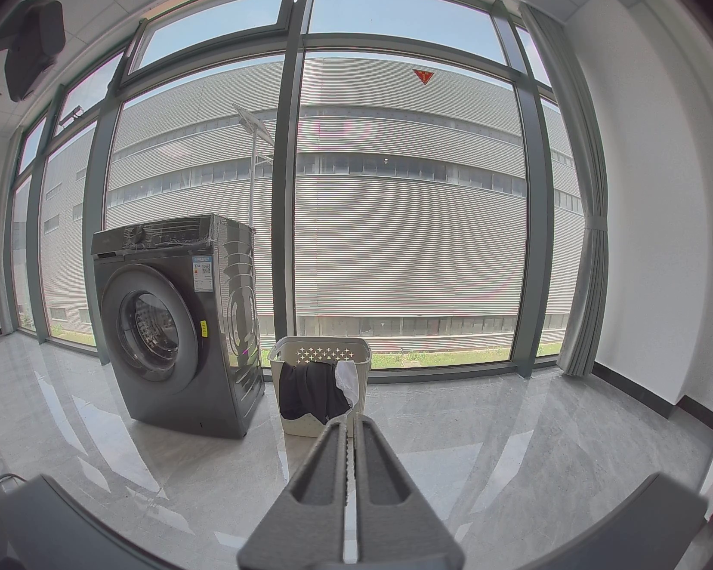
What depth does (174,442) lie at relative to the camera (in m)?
0.60

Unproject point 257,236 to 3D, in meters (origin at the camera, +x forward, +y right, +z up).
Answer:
(1.078, -0.500, 0.251)

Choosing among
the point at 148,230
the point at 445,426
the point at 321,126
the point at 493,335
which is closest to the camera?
the point at 148,230

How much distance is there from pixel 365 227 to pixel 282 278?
49.2 cm

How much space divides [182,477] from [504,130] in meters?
2.34

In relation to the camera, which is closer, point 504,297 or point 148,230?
point 148,230

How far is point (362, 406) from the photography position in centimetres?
76.0

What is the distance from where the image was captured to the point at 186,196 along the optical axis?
106.4cm

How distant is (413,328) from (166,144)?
191.0 centimetres

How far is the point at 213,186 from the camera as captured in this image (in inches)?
42.10

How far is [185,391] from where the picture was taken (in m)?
0.64

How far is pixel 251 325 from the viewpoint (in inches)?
36.67

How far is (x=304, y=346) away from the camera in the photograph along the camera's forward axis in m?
0.96

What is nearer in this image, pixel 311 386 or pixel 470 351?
pixel 311 386

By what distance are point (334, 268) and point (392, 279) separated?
0.31m

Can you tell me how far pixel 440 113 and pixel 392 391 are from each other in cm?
160.3

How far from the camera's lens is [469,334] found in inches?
49.94

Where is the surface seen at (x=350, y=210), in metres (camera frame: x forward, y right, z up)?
(1.132, -0.032, 0.388)

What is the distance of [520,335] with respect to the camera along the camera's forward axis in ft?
4.13

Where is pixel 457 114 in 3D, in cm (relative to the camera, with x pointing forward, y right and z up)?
(109.1, 59.8, 102.1)

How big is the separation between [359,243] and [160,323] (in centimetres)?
94.9

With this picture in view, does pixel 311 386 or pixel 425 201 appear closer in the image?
pixel 311 386

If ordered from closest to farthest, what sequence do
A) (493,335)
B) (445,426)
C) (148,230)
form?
(148,230) < (445,426) < (493,335)
